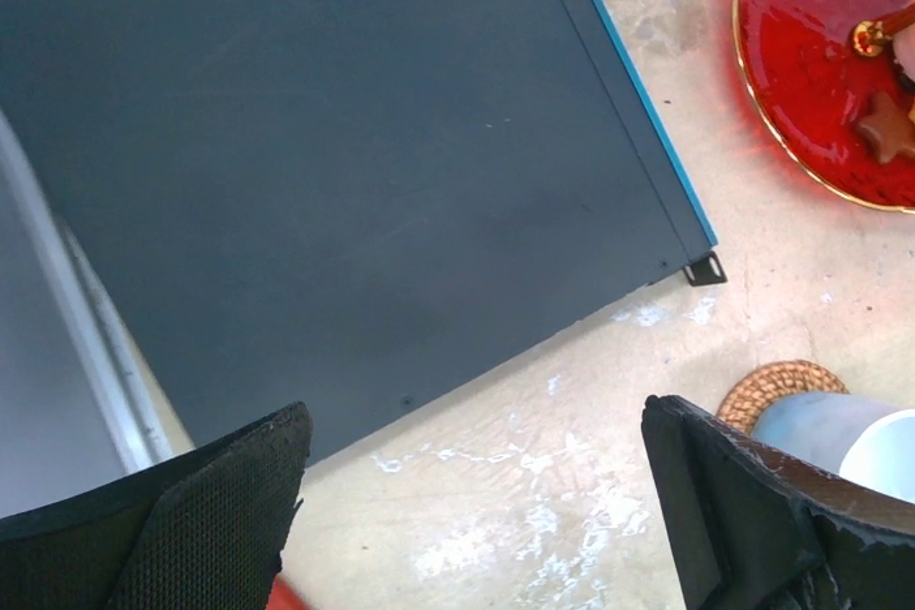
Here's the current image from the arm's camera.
The remaining forward travel before the fingers are even with the cork coaster near (x=781, y=378) is 0.131 metres.
The white mug near (x=907, y=452) is located 0.276 metres from the end effector's fingertips.
Relative to the jaws, the side-to-side position of the cork coaster near (x=781, y=378) is 0.178 metres to the right.
